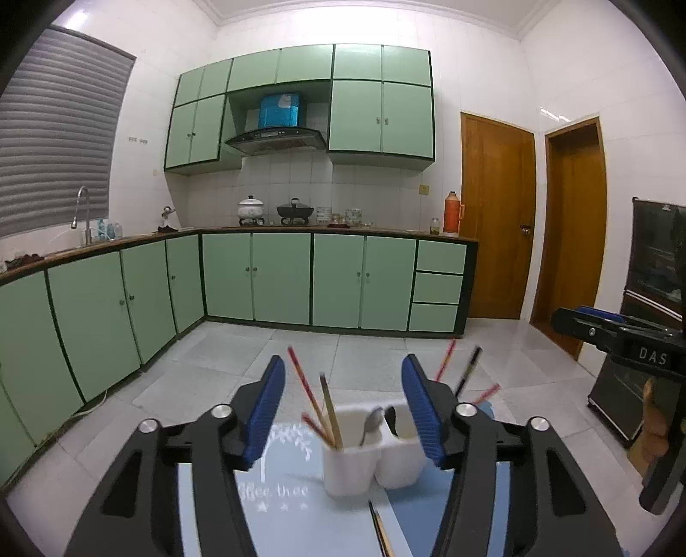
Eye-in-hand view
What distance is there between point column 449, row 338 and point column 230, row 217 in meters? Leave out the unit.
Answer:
2.28
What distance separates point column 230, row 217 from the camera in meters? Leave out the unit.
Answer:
2.36
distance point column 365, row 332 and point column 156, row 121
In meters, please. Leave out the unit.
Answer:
2.64
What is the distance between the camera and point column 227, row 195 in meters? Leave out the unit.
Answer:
2.30
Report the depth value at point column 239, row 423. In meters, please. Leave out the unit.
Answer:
0.07
